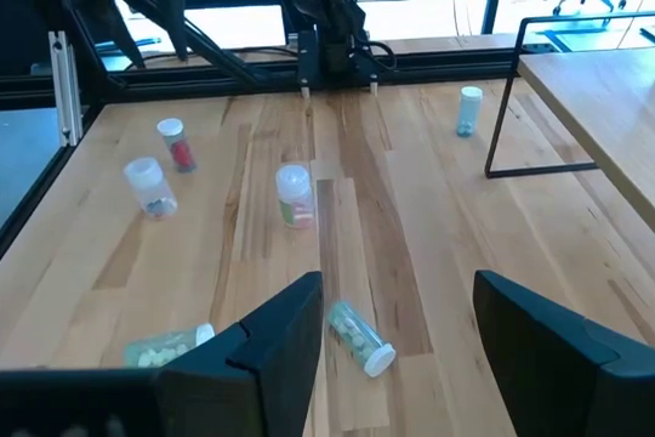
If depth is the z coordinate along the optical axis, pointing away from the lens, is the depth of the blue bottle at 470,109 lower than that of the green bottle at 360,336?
no
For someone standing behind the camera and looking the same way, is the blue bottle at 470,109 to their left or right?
right
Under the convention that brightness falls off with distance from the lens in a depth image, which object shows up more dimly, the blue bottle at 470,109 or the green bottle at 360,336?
the blue bottle
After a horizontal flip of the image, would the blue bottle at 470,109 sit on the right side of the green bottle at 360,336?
no
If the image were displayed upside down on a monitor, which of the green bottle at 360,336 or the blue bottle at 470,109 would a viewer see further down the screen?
the blue bottle
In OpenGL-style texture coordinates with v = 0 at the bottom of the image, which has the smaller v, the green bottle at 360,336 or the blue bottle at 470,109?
the green bottle
